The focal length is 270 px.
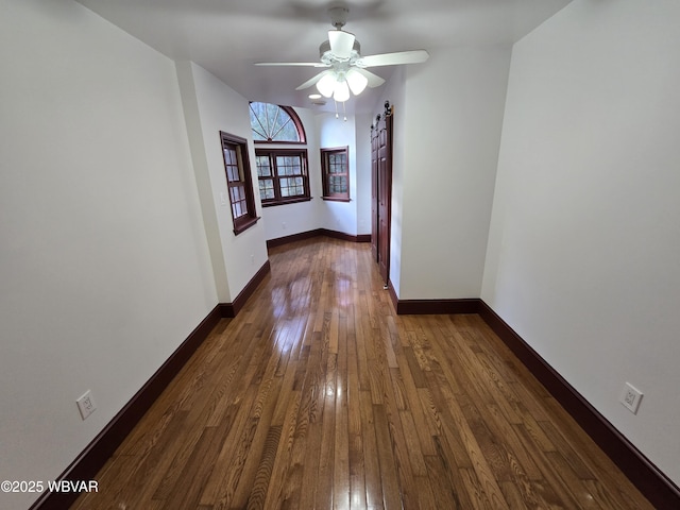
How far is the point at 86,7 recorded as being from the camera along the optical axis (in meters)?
1.46

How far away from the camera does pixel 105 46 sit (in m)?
1.59

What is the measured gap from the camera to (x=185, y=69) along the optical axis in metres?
2.25

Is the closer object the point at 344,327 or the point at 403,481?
the point at 403,481

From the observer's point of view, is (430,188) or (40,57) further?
(430,188)

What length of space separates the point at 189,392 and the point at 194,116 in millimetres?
2232

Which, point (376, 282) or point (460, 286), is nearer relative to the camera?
point (460, 286)

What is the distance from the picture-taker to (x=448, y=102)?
2.23m

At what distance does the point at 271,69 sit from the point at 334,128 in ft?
10.2

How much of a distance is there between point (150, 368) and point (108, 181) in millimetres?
1229

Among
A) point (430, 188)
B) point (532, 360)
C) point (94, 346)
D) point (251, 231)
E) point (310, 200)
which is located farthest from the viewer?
point (310, 200)

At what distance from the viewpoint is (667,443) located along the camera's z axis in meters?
1.15

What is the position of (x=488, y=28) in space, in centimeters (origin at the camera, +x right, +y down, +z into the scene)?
(99, -152, 180)

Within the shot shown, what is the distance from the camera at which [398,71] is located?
244cm

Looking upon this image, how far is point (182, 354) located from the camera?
2.16m

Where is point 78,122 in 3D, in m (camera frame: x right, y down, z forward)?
(-1.36, -0.69, 1.40)

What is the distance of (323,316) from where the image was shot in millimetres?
2871

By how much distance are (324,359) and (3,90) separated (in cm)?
225

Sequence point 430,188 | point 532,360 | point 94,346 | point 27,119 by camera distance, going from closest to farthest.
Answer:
point 27,119 → point 94,346 → point 532,360 → point 430,188

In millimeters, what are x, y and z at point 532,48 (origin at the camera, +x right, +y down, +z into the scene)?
(1332, -1427, 1864)

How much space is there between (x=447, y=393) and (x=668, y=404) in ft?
3.27

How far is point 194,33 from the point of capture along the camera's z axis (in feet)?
5.84

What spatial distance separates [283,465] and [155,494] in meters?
0.60
